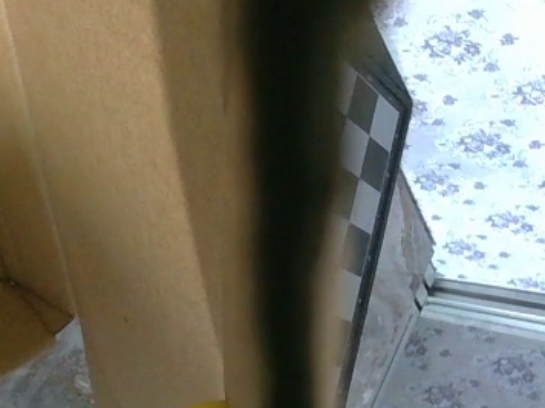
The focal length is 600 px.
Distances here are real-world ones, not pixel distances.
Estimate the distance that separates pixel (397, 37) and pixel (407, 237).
~9.6 in
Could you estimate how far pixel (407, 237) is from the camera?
I'd say 27.1 in.
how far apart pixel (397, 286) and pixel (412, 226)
2.8 in
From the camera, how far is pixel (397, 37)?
Roughly 21.1 in.
